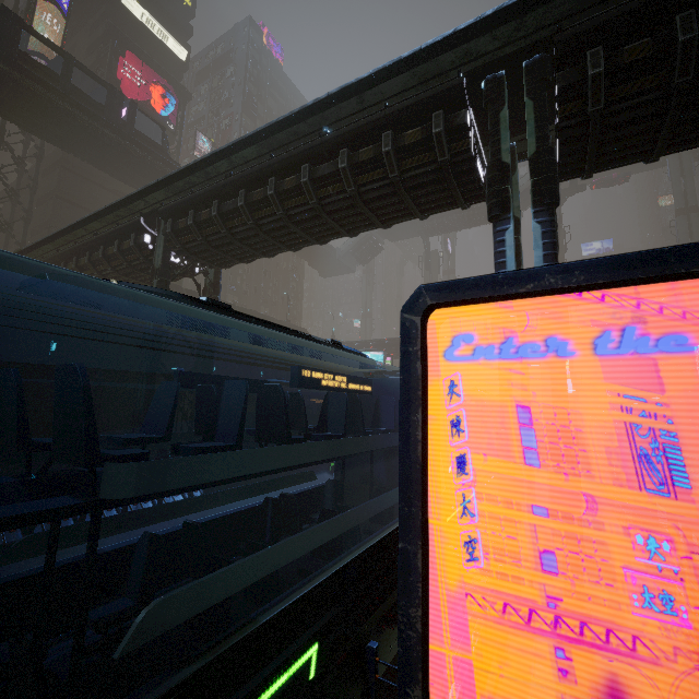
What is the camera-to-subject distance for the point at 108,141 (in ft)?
86.0

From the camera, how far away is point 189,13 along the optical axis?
44.8m

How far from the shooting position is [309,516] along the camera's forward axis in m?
7.82

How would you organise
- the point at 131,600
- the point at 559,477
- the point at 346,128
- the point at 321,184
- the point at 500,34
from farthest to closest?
the point at 321,184 → the point at 346,128 → the point at 500,34 → the point at 559,477 → the point at 131,600

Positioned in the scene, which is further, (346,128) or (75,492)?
(346,128)

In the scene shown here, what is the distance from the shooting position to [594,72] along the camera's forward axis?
22.5 ft

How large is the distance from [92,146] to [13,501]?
33782 mm

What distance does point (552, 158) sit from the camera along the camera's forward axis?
293 inches

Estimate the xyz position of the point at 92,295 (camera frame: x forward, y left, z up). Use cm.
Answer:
(311, 229, 48)

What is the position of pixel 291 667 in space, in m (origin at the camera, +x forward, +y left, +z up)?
(3.32, 0.56, -3.03)

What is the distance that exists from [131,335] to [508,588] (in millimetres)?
27606

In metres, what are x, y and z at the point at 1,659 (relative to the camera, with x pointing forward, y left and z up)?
(3.02, 3.00, -2.67)

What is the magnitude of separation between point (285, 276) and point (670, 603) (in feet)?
182

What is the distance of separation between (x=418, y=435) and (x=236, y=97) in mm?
63923

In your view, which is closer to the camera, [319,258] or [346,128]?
[346,128]

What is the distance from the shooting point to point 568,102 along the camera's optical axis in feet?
24.2

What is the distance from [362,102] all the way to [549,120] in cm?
528

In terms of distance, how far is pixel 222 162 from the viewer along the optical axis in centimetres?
1180

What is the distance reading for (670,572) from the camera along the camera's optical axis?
24.2ft

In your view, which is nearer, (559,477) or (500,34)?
(559,477)

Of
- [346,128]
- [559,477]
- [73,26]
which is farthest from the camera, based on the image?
[73,26]

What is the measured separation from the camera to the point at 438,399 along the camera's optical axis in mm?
2590

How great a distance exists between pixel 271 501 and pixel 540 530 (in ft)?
35.7
